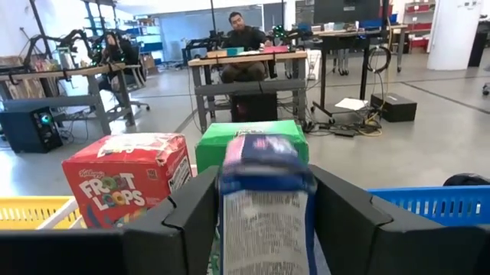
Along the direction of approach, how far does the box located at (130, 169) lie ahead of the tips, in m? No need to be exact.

0.04m

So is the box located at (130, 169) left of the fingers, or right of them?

left

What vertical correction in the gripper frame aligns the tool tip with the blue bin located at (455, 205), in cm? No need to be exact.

down 8cm

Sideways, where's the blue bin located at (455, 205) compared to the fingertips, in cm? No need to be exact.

right 17cm

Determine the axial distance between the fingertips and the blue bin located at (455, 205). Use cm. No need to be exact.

8cm

